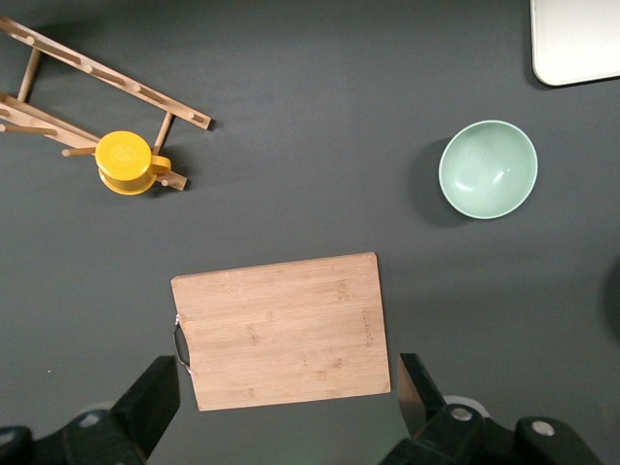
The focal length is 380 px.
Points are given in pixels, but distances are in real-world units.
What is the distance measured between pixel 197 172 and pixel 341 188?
8.90 inches

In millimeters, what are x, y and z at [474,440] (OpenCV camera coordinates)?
(42, 53, 94)

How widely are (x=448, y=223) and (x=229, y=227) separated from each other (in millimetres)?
344

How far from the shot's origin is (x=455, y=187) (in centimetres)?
56.5

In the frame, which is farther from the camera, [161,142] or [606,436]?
[606,436]

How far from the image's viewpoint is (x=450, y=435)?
94 millimetres

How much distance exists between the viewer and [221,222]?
1.974 feet

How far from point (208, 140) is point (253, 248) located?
0.18 metres

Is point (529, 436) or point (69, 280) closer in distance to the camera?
point (529, 436)

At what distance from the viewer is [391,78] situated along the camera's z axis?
21.89 inches

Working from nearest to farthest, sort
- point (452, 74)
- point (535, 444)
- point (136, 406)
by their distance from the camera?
point (535, 444), point (136, 406), point (452, 74)

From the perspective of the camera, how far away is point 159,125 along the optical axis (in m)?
0.58

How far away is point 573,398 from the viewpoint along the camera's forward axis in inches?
24.37

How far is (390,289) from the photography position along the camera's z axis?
60.5 cm

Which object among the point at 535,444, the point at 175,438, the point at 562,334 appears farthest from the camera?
the point at 175,438

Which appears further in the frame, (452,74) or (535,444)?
(452,74)

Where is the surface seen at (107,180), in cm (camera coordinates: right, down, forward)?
(-27.9, -7.2, 52.0)

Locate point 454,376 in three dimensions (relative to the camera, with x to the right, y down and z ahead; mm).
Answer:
(241, 242, 623)

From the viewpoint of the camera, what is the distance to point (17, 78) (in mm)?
580

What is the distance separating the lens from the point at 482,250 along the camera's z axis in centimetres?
58.8

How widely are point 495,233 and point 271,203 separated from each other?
0.35 meters

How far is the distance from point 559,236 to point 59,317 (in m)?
0.83

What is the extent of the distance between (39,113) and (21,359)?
0.42 m
